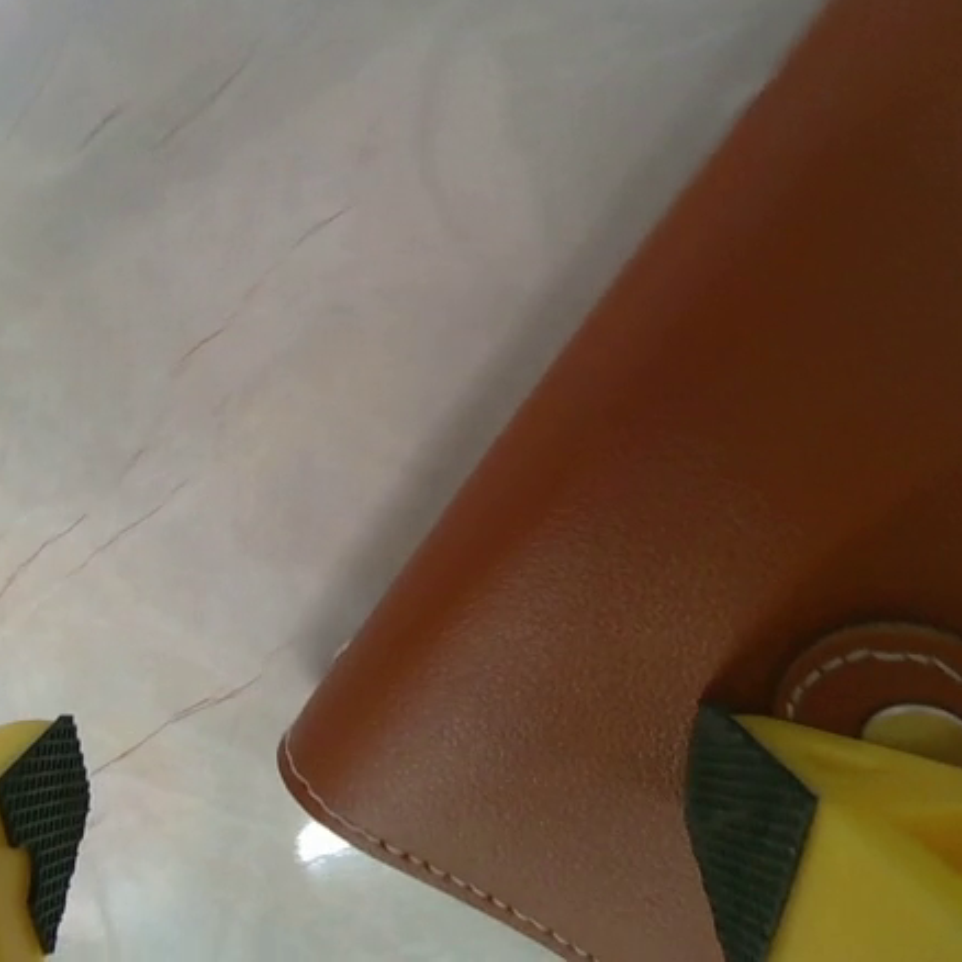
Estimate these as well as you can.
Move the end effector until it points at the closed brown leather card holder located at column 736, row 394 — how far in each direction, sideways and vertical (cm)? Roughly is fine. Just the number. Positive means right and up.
(3, 4)
